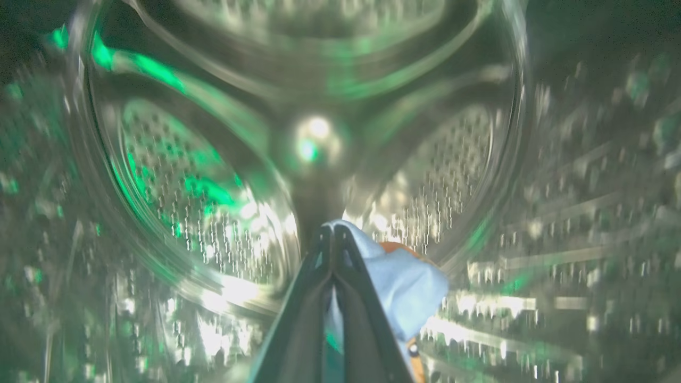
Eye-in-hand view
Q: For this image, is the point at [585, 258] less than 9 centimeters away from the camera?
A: No
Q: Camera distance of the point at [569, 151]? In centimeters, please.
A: 25.1
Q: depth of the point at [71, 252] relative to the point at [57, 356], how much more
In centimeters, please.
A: 3.9
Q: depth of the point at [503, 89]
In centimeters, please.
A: 29.6
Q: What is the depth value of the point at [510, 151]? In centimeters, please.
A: 30.4
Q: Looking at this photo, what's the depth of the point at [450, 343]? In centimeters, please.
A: 27.0
